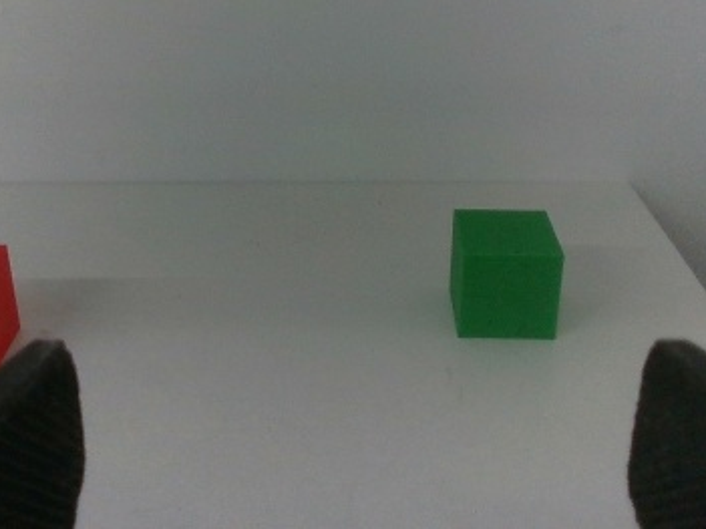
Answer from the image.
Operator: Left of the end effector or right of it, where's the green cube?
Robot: Right.
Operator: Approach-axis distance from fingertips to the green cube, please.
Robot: 30.8 cm.
